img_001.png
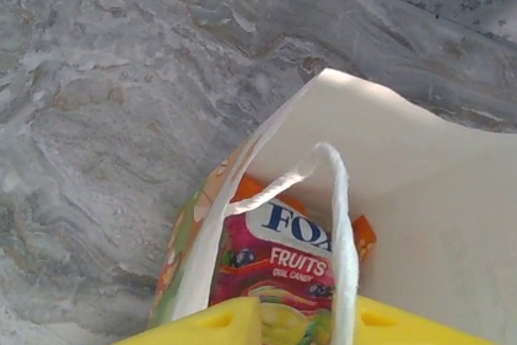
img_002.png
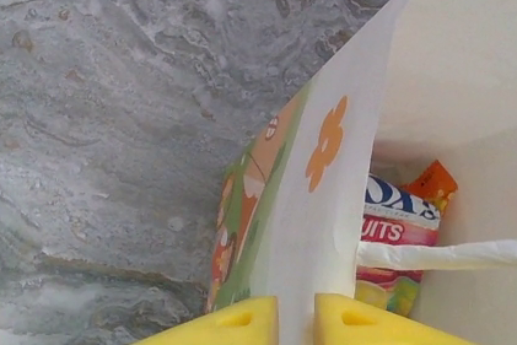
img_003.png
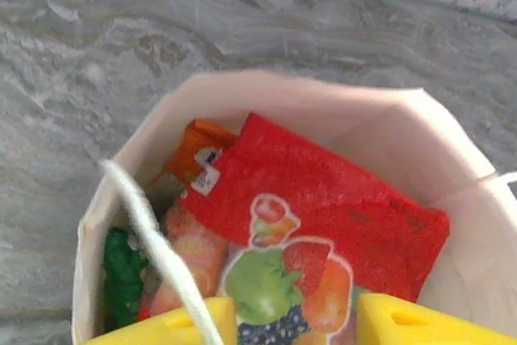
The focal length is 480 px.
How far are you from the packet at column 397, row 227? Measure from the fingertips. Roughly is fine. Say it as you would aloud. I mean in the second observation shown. twenty centimetres
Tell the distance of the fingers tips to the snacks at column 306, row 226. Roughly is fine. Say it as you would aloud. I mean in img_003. fourteen centimetres
